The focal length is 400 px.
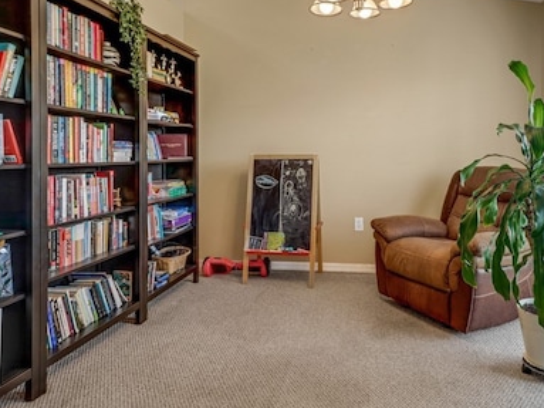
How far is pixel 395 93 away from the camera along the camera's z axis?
11.5 feet

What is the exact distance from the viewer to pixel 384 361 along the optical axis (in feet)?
6.98

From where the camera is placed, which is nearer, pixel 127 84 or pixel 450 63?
pixel 127 84

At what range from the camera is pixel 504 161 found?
11.0ft

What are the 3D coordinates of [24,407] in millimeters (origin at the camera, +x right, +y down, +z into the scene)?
(-1043, 863, 1911)

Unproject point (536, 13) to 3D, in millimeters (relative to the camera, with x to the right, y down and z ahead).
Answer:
(2398, -1726, 3224)

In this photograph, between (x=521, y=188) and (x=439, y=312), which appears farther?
(x=439, y=312)

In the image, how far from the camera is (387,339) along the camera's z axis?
239cm

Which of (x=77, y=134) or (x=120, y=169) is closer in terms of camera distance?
(x=77, y=134)

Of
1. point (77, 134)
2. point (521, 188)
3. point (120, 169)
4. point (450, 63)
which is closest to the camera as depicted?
point (521, 188)

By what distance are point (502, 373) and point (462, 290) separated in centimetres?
49

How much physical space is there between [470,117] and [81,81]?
10.1 ft

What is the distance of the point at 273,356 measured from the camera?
7.40 ft

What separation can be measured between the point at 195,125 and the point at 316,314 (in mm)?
1811

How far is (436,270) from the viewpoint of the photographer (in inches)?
94.0

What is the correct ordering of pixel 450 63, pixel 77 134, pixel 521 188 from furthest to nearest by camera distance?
1. pixel 450 63
2. pixel 77 134
3. pixel 521 188

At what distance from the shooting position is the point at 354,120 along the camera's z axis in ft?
11.8

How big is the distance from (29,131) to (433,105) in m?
3.06

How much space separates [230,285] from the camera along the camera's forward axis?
3.50 meters

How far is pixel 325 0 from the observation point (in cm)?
203

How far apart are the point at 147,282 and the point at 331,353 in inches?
51.7

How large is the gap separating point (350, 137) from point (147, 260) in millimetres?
2030

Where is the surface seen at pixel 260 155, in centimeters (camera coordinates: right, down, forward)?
(-8, -45, 360)
